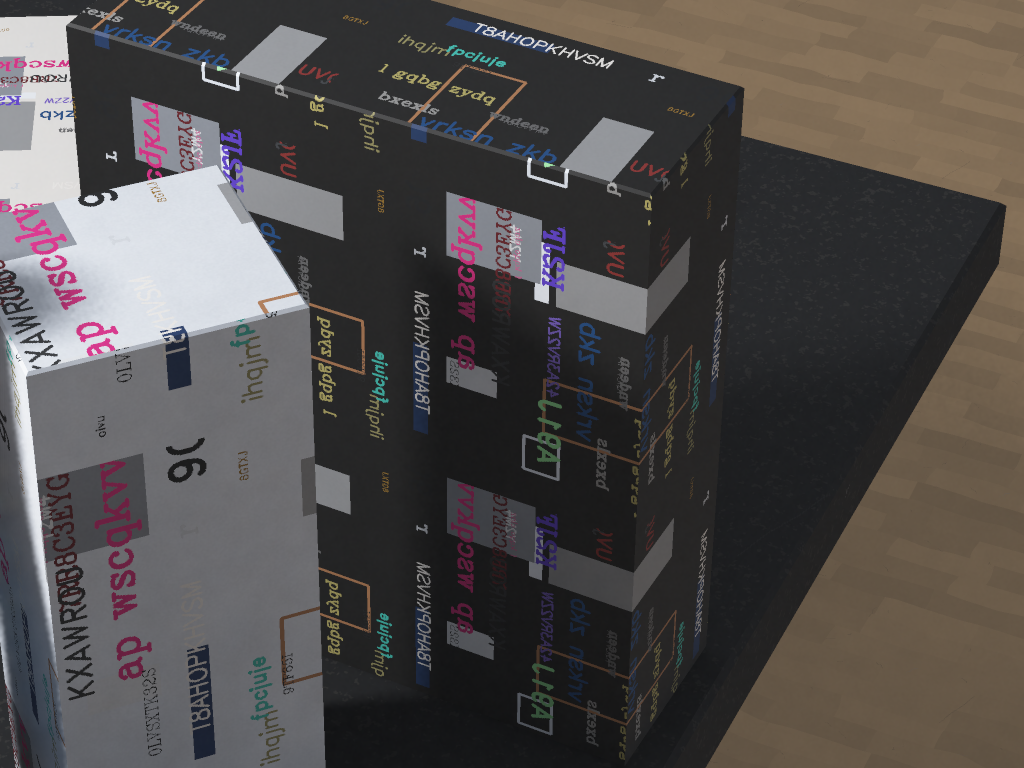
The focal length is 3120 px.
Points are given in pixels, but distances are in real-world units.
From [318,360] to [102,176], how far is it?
0.258ft

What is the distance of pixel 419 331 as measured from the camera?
0.841 metres

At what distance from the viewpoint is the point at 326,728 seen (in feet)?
2.993

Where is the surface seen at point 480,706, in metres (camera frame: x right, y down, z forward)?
(-0.009, 0.095, 0.915)

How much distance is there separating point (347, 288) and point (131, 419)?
4.45 inches

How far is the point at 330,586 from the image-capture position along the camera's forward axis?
916 millimetres

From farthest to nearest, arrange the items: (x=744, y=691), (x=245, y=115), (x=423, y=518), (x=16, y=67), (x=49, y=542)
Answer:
1. (x=16, y=67)
2. (x=744, y=691)
3. (x=423, y=518)
4. (x=245, y=115)
5. (x=49, y=542)

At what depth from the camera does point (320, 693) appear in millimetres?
828

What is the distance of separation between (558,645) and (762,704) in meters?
0.965

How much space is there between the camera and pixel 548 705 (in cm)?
90.1

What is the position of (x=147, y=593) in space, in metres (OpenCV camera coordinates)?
(-0.091, 0.053, 0.782)

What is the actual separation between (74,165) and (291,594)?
36.1 centimetres

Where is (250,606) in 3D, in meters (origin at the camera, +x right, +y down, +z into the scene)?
(-0.067, 0.057, 0.799)

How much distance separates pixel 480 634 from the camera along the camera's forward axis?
2.945 feet

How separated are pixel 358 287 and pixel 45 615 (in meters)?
0.128

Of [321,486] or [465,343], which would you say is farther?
[321,486]

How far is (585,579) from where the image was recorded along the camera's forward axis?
865mm

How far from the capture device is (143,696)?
80.3 centimetres

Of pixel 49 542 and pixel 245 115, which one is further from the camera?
pixel 245 115

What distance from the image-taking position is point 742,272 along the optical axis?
1094 mm

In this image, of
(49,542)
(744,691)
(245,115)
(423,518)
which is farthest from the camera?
(744,691)

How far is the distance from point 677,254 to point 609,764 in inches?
6.77

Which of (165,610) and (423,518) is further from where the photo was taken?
(423,518)
